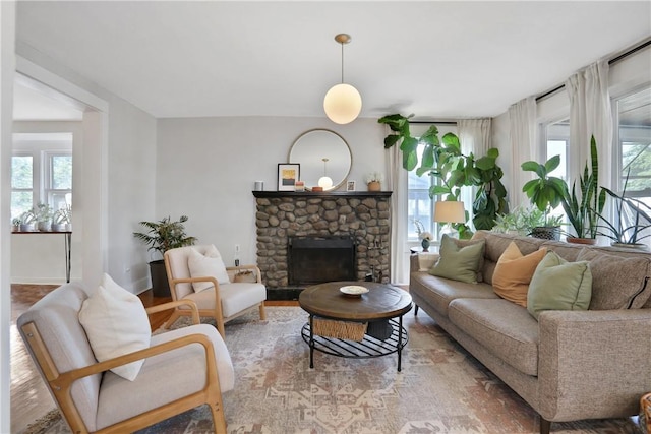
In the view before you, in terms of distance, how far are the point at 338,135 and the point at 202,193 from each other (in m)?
2.32

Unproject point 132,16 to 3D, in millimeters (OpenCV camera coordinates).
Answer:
(-1456, -1513, 2266)

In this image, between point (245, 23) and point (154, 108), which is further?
point (154, 108)

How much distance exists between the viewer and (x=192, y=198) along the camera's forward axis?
15.6 feet

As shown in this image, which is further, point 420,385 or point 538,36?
point 538,36

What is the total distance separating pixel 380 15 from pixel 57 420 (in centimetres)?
333

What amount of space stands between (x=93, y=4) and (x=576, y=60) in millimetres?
4211

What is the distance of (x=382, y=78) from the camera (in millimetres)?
3350

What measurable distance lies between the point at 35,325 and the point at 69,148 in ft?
17.6

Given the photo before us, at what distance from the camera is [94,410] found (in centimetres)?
129

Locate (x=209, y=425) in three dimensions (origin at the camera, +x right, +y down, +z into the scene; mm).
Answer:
(-640, 1145, 1647)

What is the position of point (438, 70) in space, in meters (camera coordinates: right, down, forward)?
(1.20, -1.55, 3.17)

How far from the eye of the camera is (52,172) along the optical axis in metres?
5.17

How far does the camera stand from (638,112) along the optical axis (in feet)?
9.36

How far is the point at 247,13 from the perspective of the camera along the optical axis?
7.33 feet

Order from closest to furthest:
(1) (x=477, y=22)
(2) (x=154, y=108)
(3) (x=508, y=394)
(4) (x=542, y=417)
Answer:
(4) (x=542, y=417), (3) (x=508, y=394), (1) (x=477, y=22), (2) (x=154, y=108)

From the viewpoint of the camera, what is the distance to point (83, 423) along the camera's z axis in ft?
4.13

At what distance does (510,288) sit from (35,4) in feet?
13.2

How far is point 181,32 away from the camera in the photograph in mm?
2463

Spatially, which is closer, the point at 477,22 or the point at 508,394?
the point at 508,394

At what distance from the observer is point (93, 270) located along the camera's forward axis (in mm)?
3582

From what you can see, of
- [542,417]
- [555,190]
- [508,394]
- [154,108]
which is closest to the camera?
[542,417]

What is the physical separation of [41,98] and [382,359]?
16.9 feet
